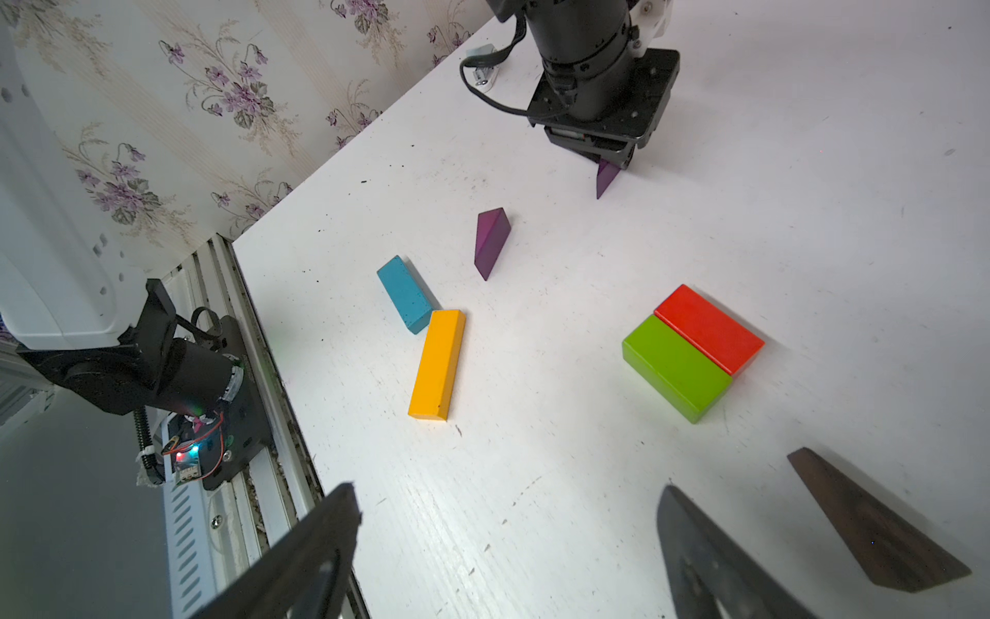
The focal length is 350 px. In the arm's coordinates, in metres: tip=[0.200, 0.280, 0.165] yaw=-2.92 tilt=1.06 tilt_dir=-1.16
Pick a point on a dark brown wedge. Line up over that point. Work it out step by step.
Dark brown wedge: pixel (879, 527)
Spot straight below the gripper: (578, 529)
Gap right in the picture ≈ 0.141 m
Gap up in the picture ≈ -0.001 m
Picture right, in the arm's axes = (cos(yaw), sin(yaw)) = (cos(-2.92), sin(-2.92)) = (-0.976, -0.220)
Picture up, in the arm's axes = (-sin(yaw), cos(yaw)) = (0.220, -0.976)
Move = gap right * picture right + gap up * picture up = 0.141 * (-0.976, -0.220) + (-0.001) * (0.220, -0.976) = (-0.138, -0.030) m
New position = tip + move = (0.200, 0.280) + (-0.138, -0.030) = (0.062, 0.250) m
Distance to move = sqrt((-0.138)^2 + (-0.030)^2) = 0.141 m
Lined up before the move (within 0.02 m)? 0.141 >= 0.02, so no
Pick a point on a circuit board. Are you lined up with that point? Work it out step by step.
Circuit board: pixel (186, 463)
Spot straight below the gripper: (578, 529)
Gap right in the picture ≈ -0.357 m
Gap up in the picture ≈ 0.050 m
Picture right, in the arm's axes = (cos(yaw), sin(yaw)) = (cos(-2.92), sin(-2.92)) = (-0.976, -0.220)
Picture up, in the arm's axes = (-sin(yaw), cos(yaw)) = (0.220, -0.976)
Move = gap right * picture right + gap up * picture up = -0.357 * (-0.976, -0.220) + 0.050 * (0.220, -0.976) = (0.359, 0.030) m
New position = tip + move = (0.200, 0.280) + (0.359, 0.030) = (0.559, 0.310) m
Distance to move = sqrt(0.359^2 + 0.030^2) = 0.360 m
Lined up (within 0.02 m)? 0.360 >= 0.02, so no
